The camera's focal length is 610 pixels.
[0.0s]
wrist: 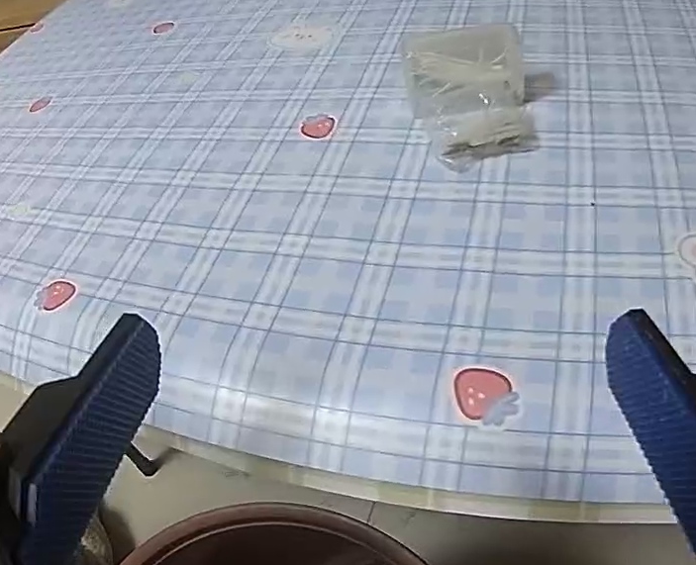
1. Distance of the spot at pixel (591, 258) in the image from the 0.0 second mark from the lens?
11.5 in from the camera.
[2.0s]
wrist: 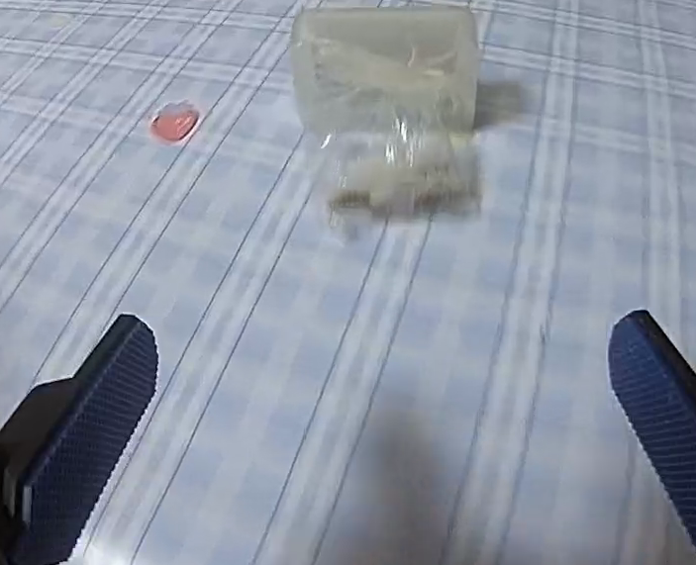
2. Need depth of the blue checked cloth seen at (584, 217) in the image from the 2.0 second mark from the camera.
Looks like 9.2 in.
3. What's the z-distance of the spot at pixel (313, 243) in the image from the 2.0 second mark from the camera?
Looks like 9.3 in.
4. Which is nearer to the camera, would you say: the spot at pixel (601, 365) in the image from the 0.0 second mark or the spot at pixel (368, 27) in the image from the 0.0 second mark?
The spot at pixel (601, 365) in the image from the 0.0 second mark is the nearer one.
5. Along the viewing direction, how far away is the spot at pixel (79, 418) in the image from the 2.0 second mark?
It's 3.5 in away.
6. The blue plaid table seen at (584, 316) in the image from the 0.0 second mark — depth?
Roughly 10.7 in.
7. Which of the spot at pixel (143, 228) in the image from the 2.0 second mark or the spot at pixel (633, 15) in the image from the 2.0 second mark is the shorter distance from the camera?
The spot at pixel (143, 228) in the image from the 2.0 second mark is closest.
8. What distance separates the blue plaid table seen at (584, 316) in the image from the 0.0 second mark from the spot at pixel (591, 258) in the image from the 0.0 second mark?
They're about 1.4 in apart.
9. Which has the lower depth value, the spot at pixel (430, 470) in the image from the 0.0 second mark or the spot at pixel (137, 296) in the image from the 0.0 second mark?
It looks like the spot at pixel (430, 470) in the image from the 0.0 second mark is nearer.
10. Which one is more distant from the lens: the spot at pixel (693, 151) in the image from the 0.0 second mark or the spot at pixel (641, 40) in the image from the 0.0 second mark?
The spot at pixel (641, 40) in the image from the 0.0 second mark, I'd say.
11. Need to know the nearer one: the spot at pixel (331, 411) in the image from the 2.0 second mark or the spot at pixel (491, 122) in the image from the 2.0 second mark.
That would be the spot at pixel (331, 411) in the image from the 2.0 second mark.
